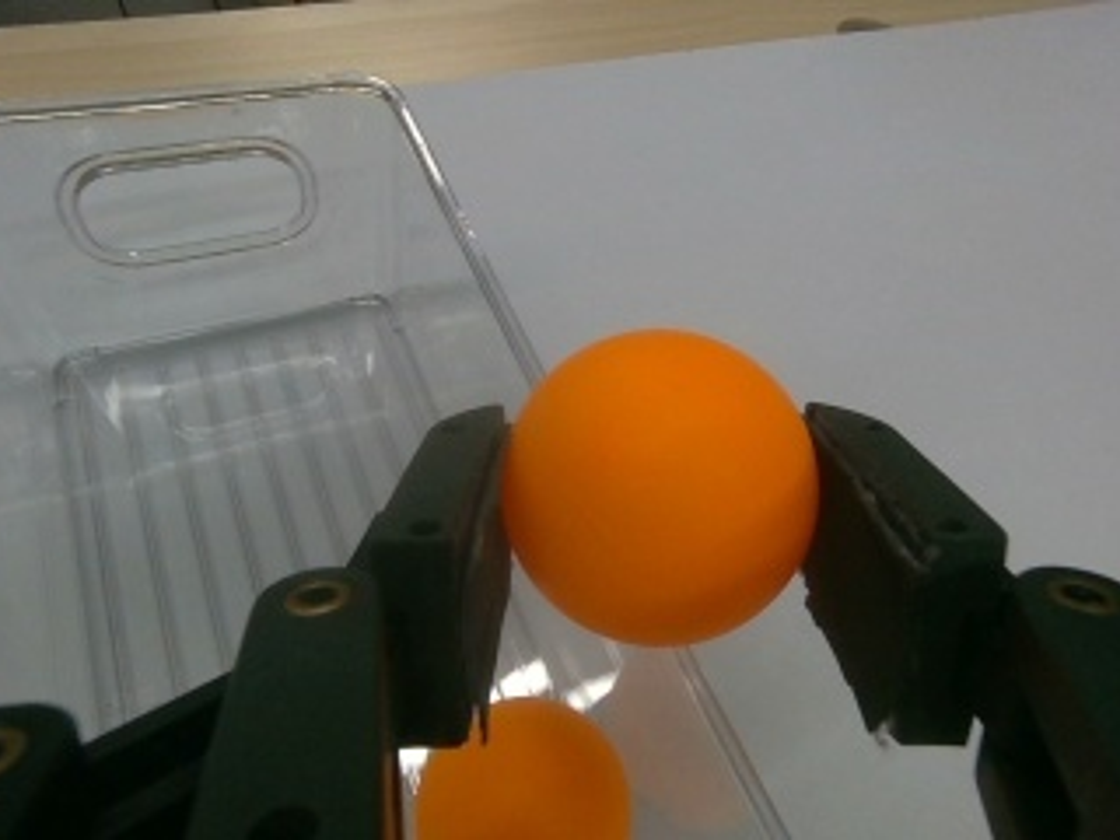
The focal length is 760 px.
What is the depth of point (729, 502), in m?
0.071
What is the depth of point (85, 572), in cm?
17.7
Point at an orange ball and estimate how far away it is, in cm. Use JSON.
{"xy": [659, 470], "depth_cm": 7.1}
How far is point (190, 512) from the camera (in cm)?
18.9
